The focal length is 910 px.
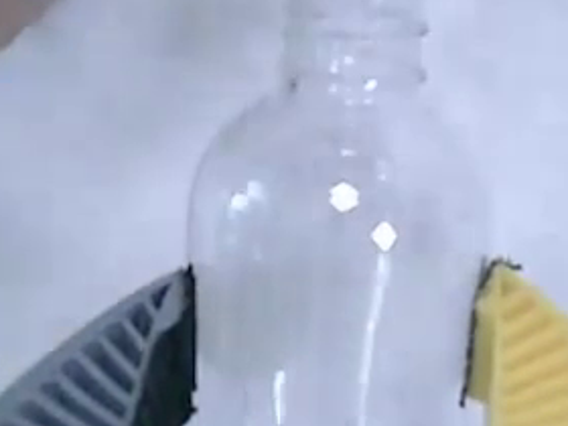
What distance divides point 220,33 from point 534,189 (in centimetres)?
5.9

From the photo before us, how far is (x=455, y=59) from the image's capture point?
148 mm

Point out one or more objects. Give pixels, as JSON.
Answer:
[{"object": "bottle", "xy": [343, 197]}]

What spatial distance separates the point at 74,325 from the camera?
0.172 meters

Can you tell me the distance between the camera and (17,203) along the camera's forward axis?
0.167 metres

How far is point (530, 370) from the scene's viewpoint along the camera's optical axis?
0.349ft

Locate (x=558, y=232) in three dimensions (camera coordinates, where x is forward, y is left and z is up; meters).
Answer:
(0.154, -0.046, -0.003)

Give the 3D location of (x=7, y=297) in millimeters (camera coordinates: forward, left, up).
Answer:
(173, 52, -16)

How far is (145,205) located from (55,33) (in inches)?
1.33

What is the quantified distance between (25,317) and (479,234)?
85 millimetres

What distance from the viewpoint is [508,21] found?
0.478 ft

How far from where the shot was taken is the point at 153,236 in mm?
165

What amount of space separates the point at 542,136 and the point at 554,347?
51mm

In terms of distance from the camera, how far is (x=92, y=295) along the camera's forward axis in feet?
0.558

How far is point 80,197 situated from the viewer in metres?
0.165
